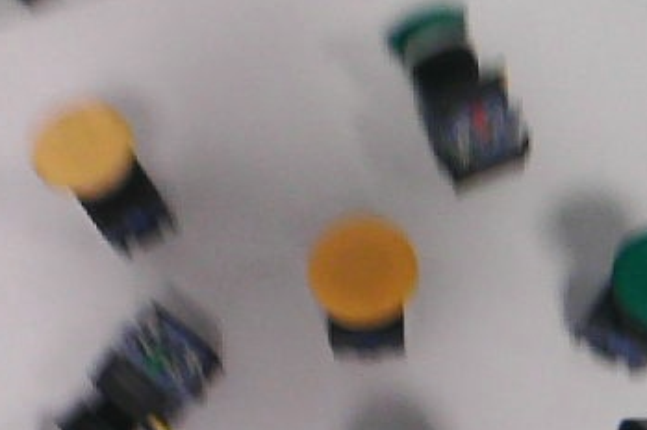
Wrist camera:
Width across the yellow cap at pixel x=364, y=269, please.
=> around 3.7 centimeters
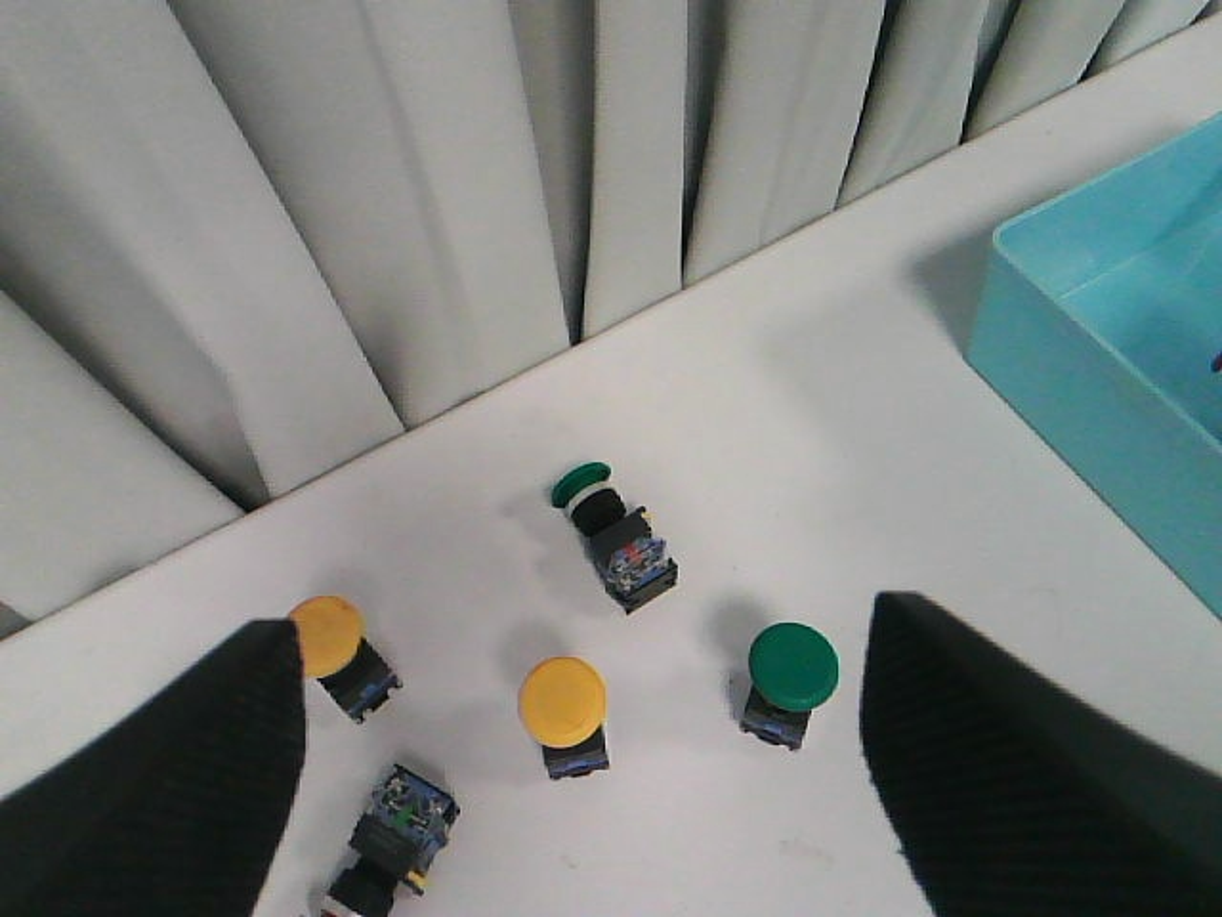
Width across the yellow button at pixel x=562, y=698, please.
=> around 3.7 centimeters
